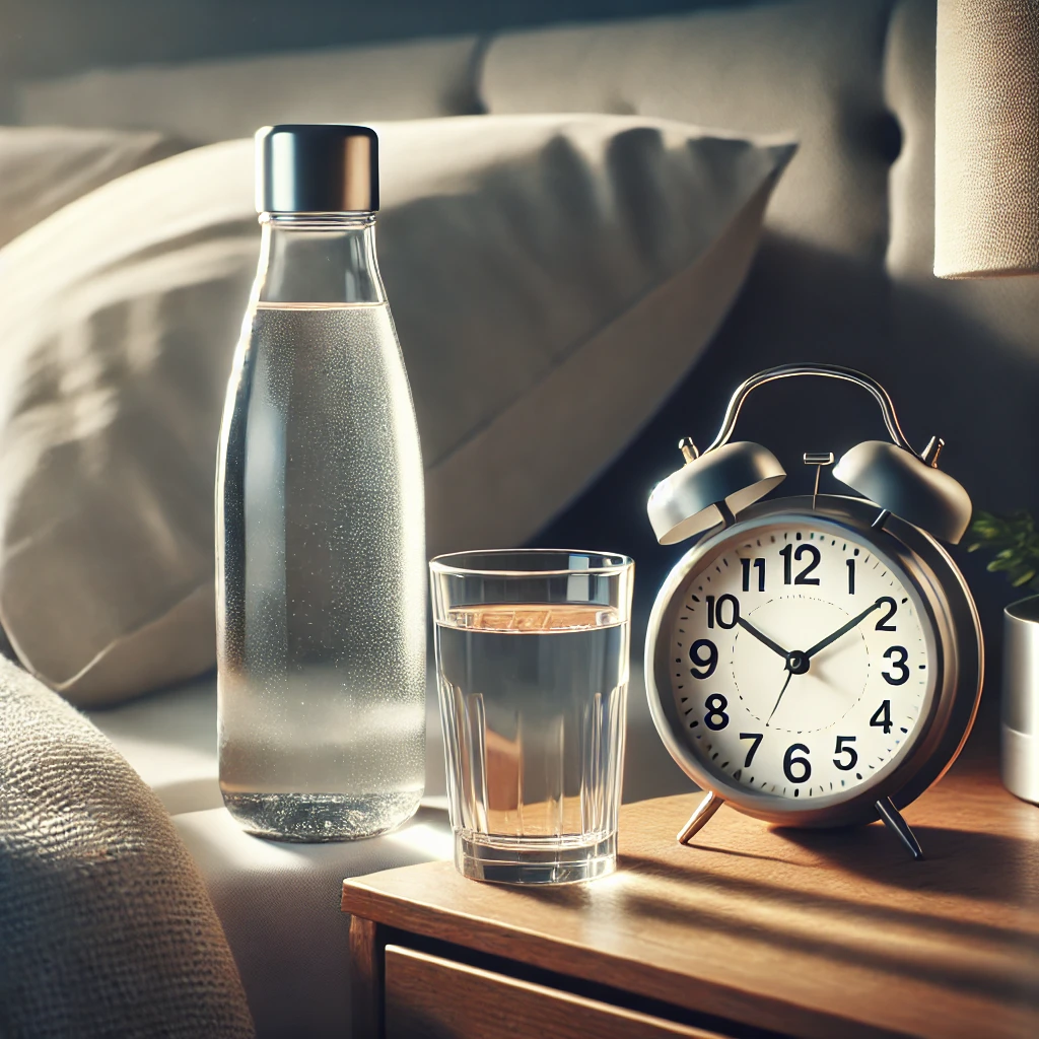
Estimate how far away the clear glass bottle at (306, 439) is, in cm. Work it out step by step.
Edge pixels: (320, 123), (320, 839)
Physical size ≈ 25.9 cm
Size in the image = 839 - 123 = 716 px
Focal length ≈ 2690 px
Depth = focal length * physical size / size in the image = 2690 * 25.9 / 716 = 97.3 cm
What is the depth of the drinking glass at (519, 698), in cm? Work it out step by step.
Edge pixels: (530, 550), (530, 885)
Physical size ≈ 11.3 cm
Size in the image = 885 - 550 = 335 px
Depth = focal length * physical size / size in the image = 2690 * 11.3 / 335 = 90.7 cm
